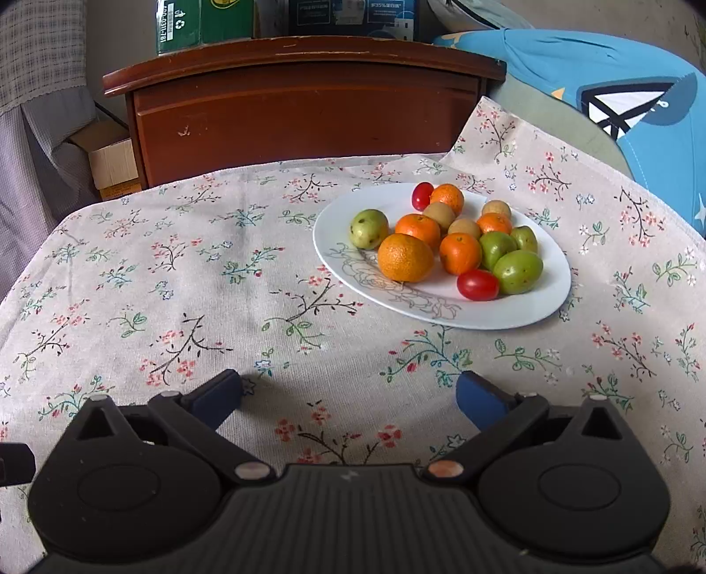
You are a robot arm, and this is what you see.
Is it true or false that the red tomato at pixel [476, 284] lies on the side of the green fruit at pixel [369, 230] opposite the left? true
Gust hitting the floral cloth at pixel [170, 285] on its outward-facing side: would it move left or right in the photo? right
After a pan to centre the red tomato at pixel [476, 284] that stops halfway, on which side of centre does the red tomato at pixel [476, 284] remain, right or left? right
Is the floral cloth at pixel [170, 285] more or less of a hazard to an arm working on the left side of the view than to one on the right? more
